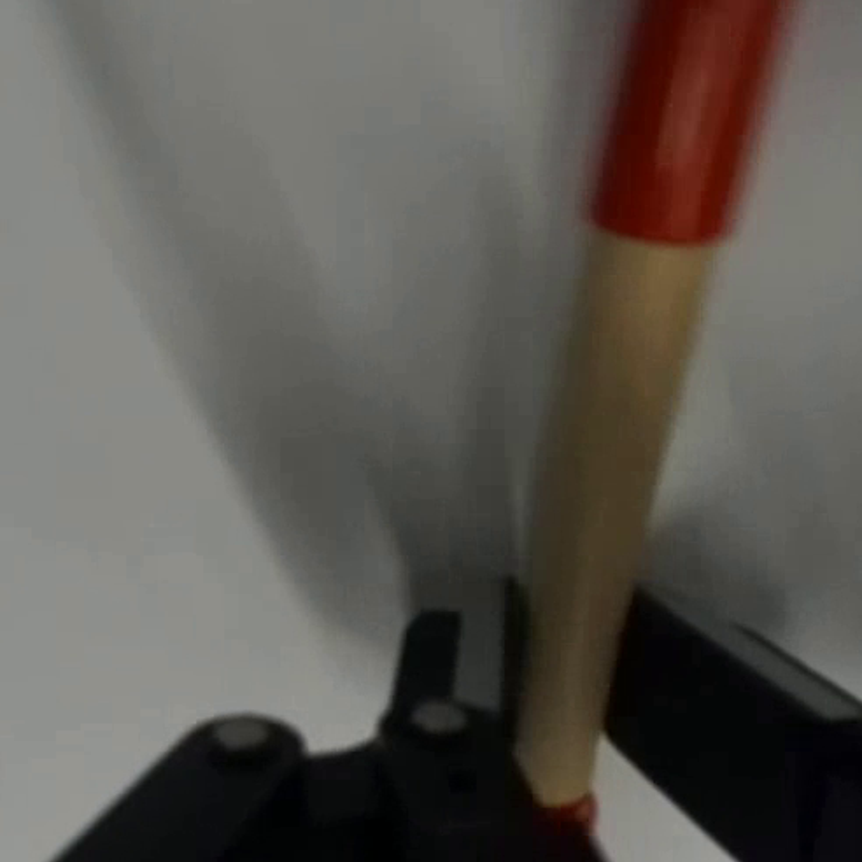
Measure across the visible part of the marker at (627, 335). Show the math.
Actual size ≈ 1.3 cm
Opposite edges: (572, 321), (691, 351)
Size in the image = √((691 - 572)² + (351 - 321)²) = 123 px
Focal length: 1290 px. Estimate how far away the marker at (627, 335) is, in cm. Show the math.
Depth = focal length · actual size / size in the image = 1290 · 1.3 / 123 = 13.6 cm
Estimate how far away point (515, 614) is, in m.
0.162
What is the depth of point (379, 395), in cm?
16.0
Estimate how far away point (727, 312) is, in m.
0.146
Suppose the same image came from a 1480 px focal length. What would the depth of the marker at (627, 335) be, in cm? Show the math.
Depth = focal length · actual size / size in the image = 1480 · 1.3 / 123 = 15.6 cm
